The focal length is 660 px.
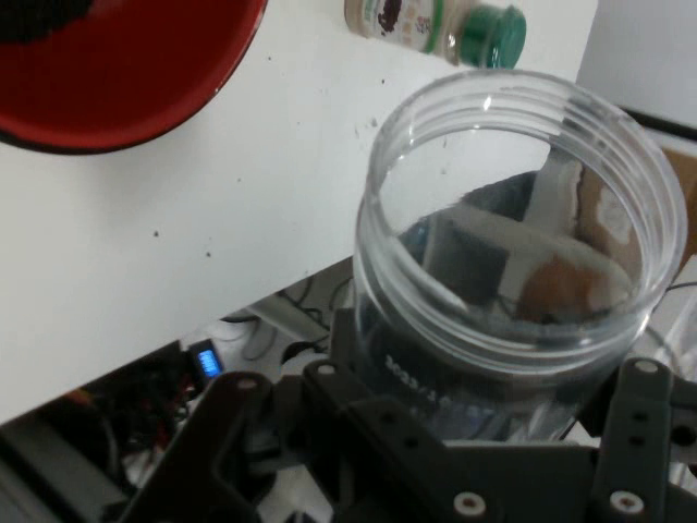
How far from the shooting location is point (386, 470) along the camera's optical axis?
0.344 feet

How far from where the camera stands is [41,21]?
24.4cm

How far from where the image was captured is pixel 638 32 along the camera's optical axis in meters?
1.15

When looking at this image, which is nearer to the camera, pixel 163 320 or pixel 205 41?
pixel 205 41

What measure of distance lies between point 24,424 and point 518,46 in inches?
21.64

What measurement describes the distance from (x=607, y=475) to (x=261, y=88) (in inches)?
12.12

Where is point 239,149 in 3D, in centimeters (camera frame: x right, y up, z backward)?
(-6.2, 6.3, -37.1)

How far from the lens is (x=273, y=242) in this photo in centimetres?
42.9

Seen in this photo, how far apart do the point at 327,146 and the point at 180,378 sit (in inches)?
17.33

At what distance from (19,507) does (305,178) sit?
1.309 feet

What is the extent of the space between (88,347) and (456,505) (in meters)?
0.29

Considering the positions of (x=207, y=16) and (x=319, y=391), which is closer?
(x=319, y=391)

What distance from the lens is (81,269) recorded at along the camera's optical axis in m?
0.32

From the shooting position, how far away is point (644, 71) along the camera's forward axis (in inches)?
46.05

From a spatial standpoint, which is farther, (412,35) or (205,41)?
(412,35)

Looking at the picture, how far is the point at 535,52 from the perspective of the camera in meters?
0.65

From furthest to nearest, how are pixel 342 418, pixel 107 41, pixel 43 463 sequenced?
pixel 43 463, pixel 107 41, pixel 342 418

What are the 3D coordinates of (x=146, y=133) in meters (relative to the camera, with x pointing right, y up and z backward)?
(-0.074, 0.047, -0.242)

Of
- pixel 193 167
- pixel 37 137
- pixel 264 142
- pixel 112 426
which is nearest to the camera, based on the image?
pixel 37 137

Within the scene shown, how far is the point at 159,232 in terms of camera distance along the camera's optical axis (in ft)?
1.14

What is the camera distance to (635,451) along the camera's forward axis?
0.11 metres

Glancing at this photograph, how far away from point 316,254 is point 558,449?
1.193 ft

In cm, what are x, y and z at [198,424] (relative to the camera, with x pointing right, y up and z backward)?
(-2.8, -3.1, -12.3)
